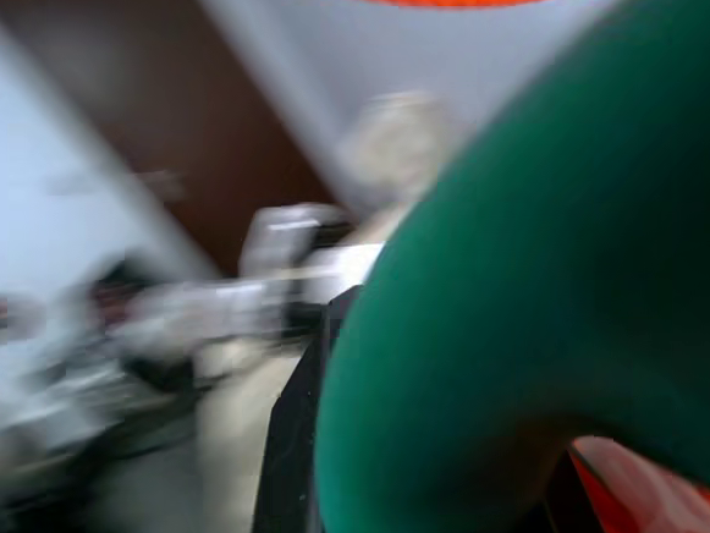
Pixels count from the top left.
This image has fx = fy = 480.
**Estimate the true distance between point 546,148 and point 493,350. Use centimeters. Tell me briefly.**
About 2.1 centimeters.

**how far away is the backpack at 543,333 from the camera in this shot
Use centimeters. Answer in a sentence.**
It's about 5.0 centimeters away.

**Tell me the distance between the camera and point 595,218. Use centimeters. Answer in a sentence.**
It's about 4.4 centimeters away.

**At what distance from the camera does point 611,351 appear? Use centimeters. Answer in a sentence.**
I'd say 5.2 centimeters.

